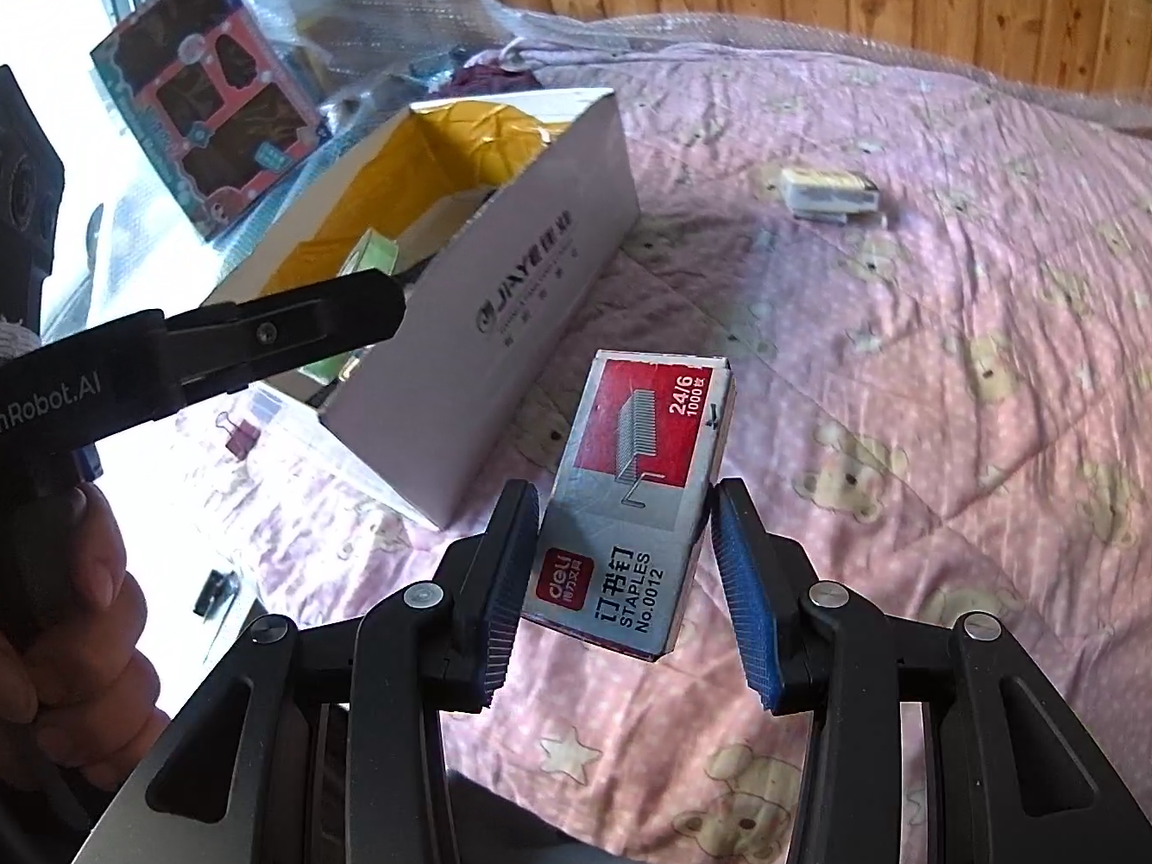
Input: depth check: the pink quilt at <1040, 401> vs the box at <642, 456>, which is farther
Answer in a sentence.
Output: Comparing the pink quilt at <1040, 401> with the box at <642, 456>, the object at greater depth is the pink quilt.
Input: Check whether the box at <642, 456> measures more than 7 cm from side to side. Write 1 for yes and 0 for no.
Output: 0
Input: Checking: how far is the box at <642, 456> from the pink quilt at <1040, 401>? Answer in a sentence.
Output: The estimated distance from the pink quilt at <1040, 401> to the box at <642, 456> is 29.7 cm.
